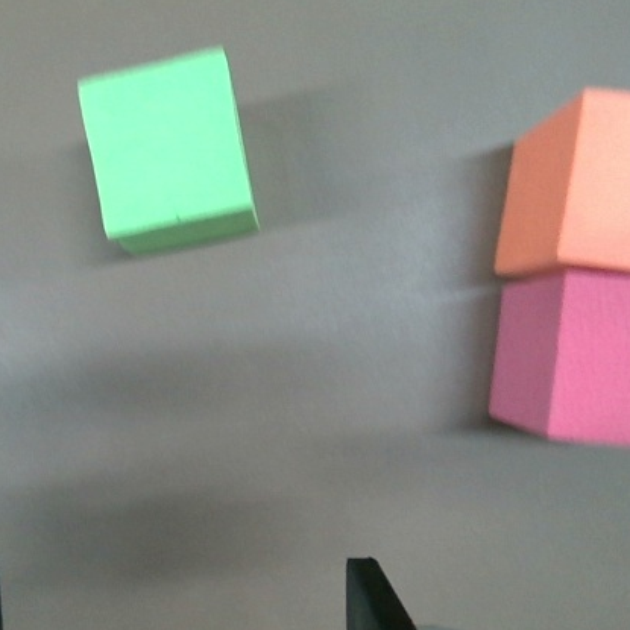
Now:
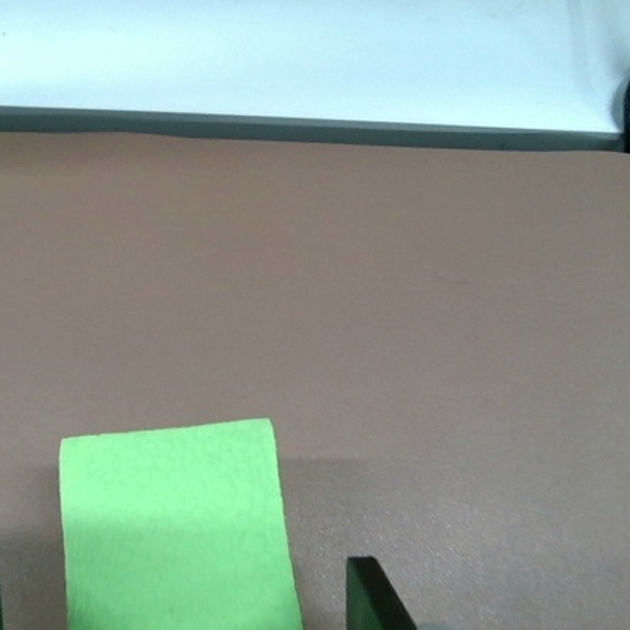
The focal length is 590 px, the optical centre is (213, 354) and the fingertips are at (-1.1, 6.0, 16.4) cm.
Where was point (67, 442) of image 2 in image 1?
[83, 88]
